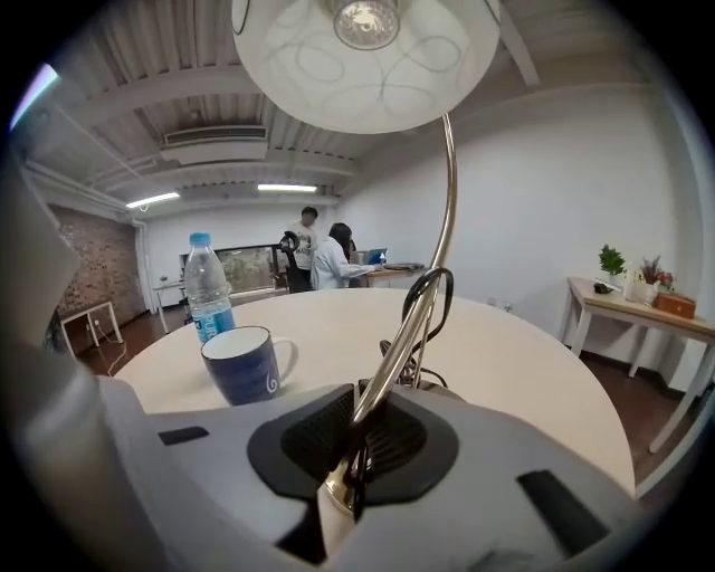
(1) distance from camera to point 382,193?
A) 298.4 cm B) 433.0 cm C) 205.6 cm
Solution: A)
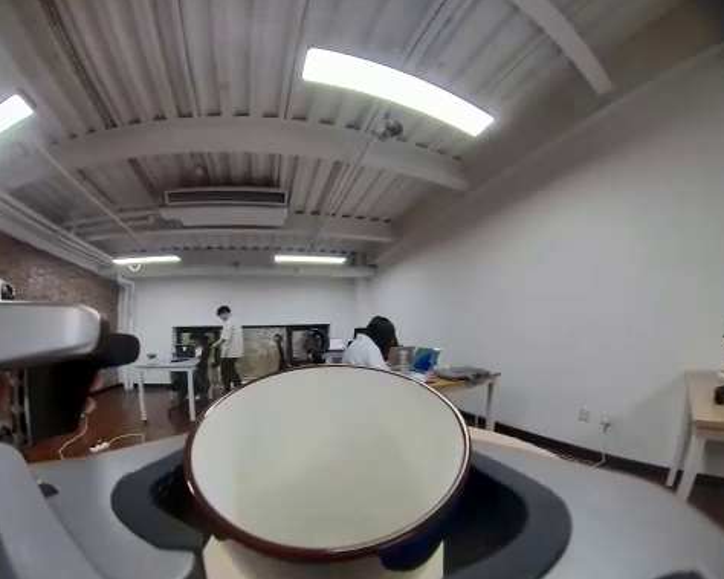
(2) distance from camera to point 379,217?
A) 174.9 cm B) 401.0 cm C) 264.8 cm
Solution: B)
